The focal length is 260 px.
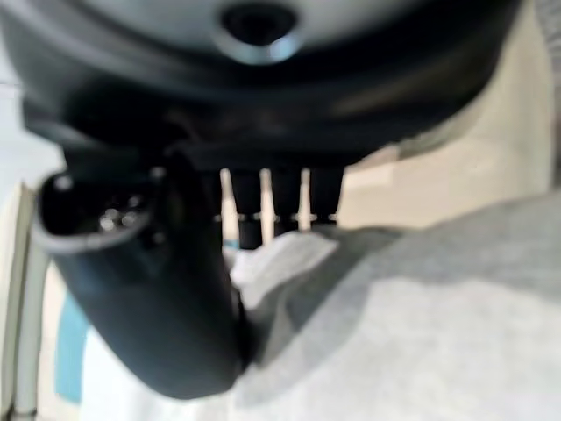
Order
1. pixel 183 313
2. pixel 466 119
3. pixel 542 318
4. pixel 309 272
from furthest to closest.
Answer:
pixel 466 119 → pixel 309 272 → pixel 183 313 → pixel 542 318

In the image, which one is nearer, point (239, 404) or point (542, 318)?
point (542, 318)

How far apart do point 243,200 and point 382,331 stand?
108mm

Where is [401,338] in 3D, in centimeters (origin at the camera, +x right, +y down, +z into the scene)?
(2.8, 2.7, 6.0)

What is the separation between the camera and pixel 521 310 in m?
0.05

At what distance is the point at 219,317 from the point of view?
0.08 m

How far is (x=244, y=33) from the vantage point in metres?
0.04

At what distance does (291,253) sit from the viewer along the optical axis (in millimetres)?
106

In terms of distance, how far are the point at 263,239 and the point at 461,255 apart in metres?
0.12

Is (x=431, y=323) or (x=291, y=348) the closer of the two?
(x=431, y=323)

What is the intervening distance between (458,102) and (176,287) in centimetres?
7.5

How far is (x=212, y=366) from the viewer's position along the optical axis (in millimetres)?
84

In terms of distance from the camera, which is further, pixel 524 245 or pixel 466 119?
pixel 466 119

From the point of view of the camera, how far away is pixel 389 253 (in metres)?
0.07

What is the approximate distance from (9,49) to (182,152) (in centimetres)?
3.3

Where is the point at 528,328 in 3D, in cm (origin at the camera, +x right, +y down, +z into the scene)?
(4.4, 2.0, 4.7)

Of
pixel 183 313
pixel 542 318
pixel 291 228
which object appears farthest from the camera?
pixel 291 228

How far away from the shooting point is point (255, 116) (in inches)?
2.04

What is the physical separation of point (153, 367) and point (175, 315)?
1.04 inches

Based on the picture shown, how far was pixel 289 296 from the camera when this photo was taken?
0.288 ft

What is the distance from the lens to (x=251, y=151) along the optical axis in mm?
76

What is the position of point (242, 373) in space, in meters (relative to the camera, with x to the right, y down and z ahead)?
(-0.013, 0.055, 0.094)

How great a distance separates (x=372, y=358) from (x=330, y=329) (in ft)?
0.04
